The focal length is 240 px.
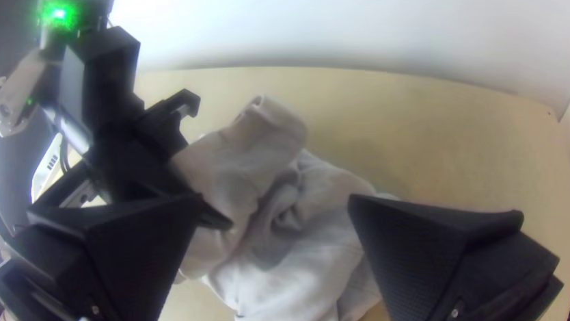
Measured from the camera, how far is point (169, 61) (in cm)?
89.5

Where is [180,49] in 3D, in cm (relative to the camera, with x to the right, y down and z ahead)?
(-42.2, -43.8, 79.9)

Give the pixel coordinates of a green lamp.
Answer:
(59, 14)

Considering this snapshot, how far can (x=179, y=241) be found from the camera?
0.078m

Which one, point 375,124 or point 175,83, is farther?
point 175,83

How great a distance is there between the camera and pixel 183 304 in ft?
0.734

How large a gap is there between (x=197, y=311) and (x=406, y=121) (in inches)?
13.94

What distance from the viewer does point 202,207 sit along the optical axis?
0.327 ft

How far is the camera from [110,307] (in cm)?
3.9

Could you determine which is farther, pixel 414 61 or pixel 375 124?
pixel 414 61

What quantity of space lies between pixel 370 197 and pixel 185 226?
0.074 meters

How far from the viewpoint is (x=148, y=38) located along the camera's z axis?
80.7 centimetres

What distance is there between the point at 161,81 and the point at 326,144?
494mm

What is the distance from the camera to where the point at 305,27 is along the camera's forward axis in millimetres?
538

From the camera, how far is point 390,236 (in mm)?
73

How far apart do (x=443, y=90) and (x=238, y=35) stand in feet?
1.943

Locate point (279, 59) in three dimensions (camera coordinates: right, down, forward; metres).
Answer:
(-0.017, -0.308, 0.670)

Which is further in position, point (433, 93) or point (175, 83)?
point (175, 83)
